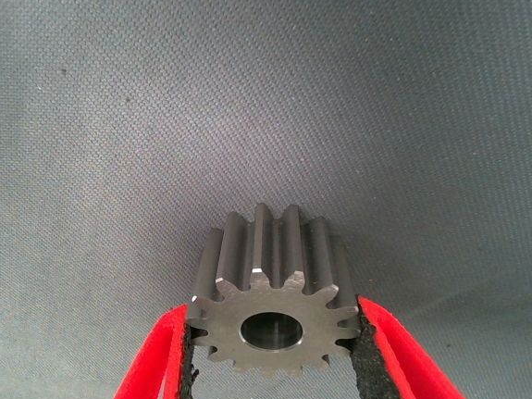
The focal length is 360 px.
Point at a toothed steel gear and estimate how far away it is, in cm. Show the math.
Location: (274, 306)
Endpoints: (193, 289), (352, 289)
Span in the image = 352 - 193 = 159 px
Actual span ~ 3.6 cm
Distance = focal length * actual span / span in the image = 360 * 3.6 / 159 = 8.2 cm
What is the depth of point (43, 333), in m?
0.138
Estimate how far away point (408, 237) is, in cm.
9.7
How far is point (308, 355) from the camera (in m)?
0.092
